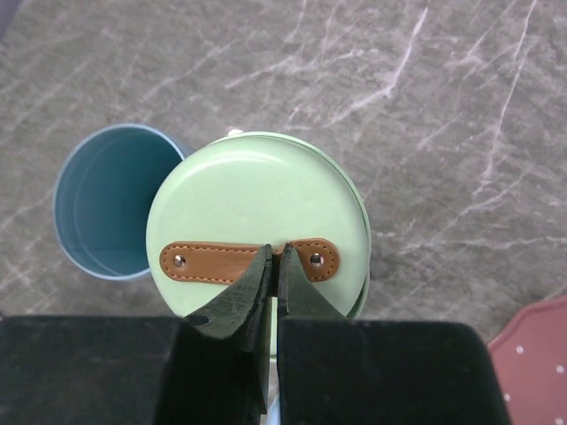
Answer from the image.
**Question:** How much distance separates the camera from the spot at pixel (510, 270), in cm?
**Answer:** About 32.6 cm.

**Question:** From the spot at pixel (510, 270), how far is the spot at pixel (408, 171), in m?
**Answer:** approx 0.133 m

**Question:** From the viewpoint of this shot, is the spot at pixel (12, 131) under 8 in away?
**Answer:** no

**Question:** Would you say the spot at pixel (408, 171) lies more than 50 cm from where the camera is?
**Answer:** no

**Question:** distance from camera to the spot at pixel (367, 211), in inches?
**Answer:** About 14.0 in.

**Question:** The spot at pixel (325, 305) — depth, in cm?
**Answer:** 8.5 cm from the camera.

